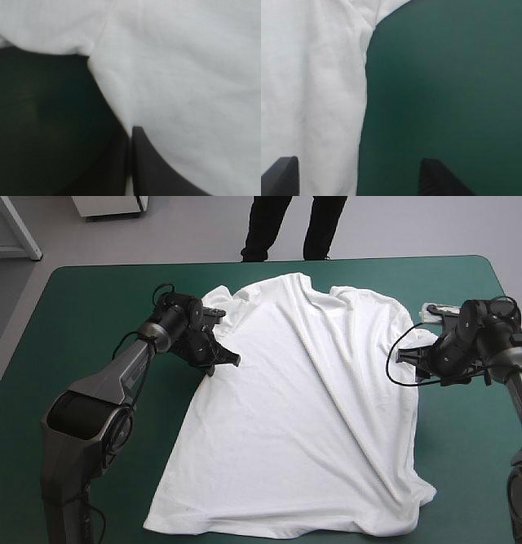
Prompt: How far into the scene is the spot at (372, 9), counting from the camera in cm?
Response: around 20.2 cm

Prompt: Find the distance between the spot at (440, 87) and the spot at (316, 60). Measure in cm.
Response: around 7.2 cm

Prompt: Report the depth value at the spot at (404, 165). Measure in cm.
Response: around 21.9 cm

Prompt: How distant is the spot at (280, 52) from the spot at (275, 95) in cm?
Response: around 2.5 cm

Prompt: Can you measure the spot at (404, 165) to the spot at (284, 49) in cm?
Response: around 9.6 cm

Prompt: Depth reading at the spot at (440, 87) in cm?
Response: around 21.3 cm

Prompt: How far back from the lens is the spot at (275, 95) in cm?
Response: around 20.8 cm

